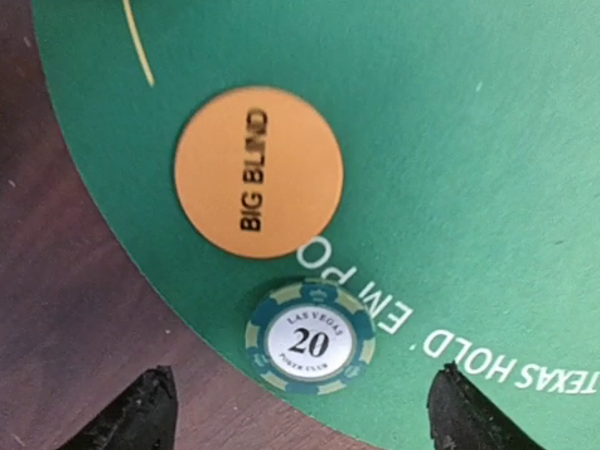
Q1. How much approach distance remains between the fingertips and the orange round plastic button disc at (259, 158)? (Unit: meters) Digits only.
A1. 0.048

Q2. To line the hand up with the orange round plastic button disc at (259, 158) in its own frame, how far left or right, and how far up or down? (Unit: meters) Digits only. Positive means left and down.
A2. 0.013, -0.041

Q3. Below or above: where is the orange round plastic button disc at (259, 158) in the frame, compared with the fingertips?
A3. above

